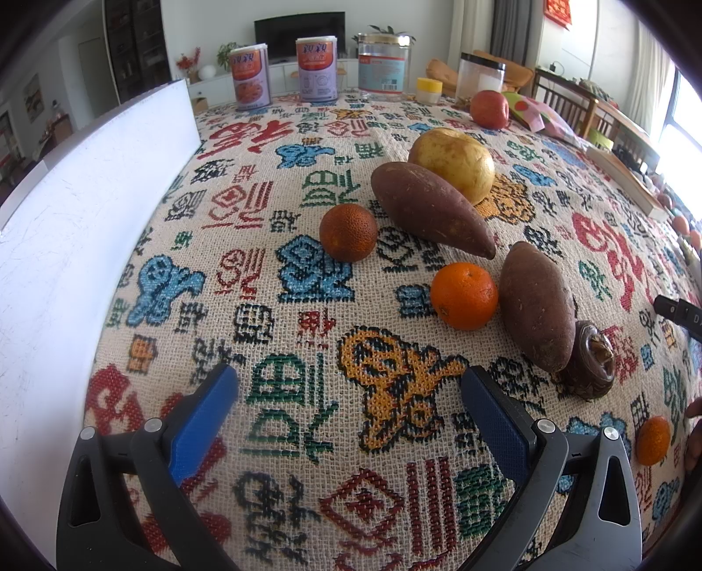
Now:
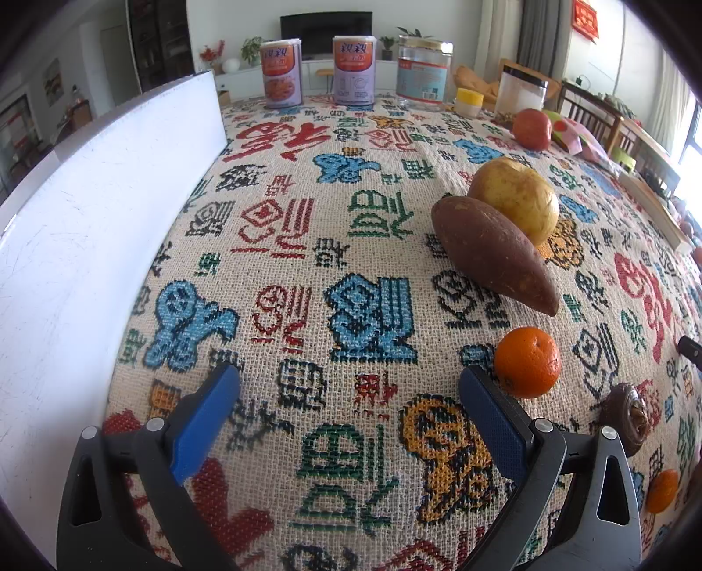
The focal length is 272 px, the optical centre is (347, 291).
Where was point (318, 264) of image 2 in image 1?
[273, 230]
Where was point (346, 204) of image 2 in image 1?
[300, 183]
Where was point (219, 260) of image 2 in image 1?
[191, 236]
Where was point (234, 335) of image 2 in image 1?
[201, 291]
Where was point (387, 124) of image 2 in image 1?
[346, 115]
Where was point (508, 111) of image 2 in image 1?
[468, 96]
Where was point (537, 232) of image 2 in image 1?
[471, 186]
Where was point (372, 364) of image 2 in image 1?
[314, 303]
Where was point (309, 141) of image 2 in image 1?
[274, 135]
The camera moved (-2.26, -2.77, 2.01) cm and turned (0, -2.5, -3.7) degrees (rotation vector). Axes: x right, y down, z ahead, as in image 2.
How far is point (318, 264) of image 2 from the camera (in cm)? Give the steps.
Same point in image 1: (273, 230)
Lens distortion: small
Without the rotation = (273, 230) rotated by (0, 2.5, 3.7) degrees = (290, 226)
Parallax in y = 226 − 264 = -38 px
Pixels from centre = 226 − 291 = -65 px
Depth = (focal length × move down − pixels from centre × move ahead) / parallax = (272 × (-2.77) − (-65) × 2.01) / (-38) = (-753.44 − (-130.65)) / (-38) = -622.79 / (-38) = 16.4 cm
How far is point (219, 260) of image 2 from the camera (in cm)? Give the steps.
Same point in image 1: (191, 236)
Lens distortion: too large to triangulate
Estimated depth ≈ 15.7 cm
